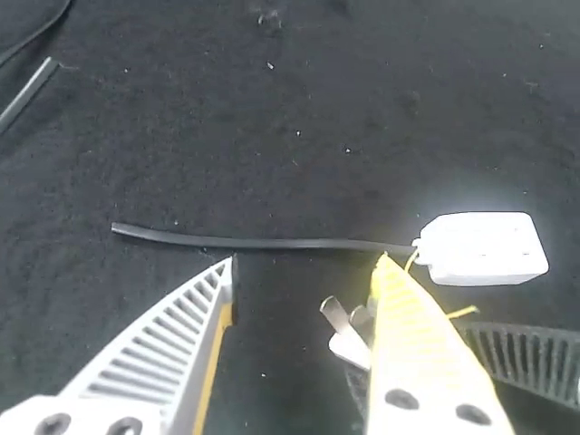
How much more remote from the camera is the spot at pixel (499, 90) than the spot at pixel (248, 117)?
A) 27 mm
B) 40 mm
B) 40 mm

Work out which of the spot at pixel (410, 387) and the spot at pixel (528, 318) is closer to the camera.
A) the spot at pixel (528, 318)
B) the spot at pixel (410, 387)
B) the spot at pixel (410, 387)

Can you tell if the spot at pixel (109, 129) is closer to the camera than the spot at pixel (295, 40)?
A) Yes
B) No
A) Yes

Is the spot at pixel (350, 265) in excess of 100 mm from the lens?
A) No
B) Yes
B) Yes

